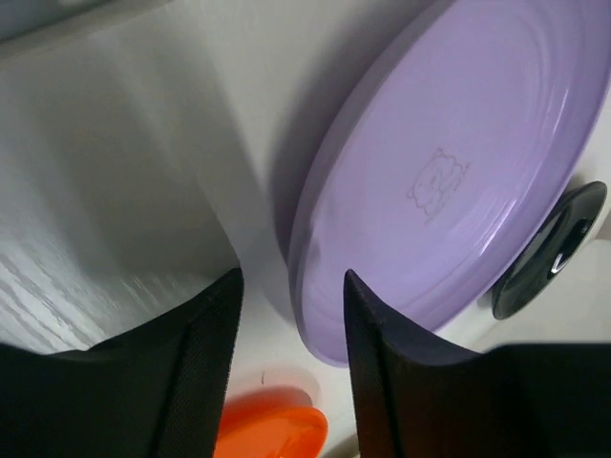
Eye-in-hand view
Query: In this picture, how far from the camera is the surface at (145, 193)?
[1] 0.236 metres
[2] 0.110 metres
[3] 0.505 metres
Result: 2
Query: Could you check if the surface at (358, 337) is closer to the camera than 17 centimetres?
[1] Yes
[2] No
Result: 1
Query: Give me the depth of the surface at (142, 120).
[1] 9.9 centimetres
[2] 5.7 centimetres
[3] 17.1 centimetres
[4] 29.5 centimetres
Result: 1
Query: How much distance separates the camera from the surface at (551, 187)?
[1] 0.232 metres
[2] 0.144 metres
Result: 1
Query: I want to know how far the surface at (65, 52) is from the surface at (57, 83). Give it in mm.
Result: 7 millimetres
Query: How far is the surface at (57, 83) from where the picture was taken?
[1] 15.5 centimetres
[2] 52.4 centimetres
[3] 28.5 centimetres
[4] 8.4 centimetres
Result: 4
